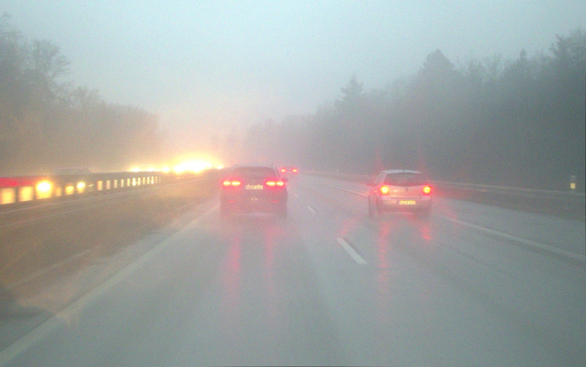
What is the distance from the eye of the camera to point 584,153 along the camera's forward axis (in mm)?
33393

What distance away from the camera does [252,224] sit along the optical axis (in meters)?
27.5

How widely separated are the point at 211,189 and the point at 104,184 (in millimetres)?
2964

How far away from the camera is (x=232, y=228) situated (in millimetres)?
27467

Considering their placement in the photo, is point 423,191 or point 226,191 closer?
point 226,191

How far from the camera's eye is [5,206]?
1653 centimetres

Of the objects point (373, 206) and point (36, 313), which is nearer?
point (36, 313)

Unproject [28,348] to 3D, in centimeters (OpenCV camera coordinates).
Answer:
(-220, 140, 878)

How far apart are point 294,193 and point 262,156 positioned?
1302 millimetres

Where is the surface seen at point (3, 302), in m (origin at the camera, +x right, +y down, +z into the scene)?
(-3.14, 1.33, 11.43)

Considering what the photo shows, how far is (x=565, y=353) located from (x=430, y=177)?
826 inches

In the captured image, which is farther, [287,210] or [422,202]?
[422,202]

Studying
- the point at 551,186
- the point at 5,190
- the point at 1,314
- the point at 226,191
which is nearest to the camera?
the point at 1,314

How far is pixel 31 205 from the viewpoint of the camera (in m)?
18.1

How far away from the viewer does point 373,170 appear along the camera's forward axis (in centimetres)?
2964

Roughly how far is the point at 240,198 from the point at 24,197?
1003 cm

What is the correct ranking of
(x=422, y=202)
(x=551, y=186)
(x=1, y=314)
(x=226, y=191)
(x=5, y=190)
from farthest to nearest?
(x=551, y=186) > (x=422, y=202) > (x=226, y=191) > (x=5, y=190) > (x=1, y=314)

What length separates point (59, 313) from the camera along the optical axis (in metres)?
10.8

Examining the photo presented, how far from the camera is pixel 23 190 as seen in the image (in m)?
18.0

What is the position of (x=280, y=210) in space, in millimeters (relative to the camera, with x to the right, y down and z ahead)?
(-266, 810, 27457)

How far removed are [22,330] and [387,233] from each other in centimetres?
2055

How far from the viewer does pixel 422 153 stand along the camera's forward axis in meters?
29.7

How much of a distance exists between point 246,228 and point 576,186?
1190 cm
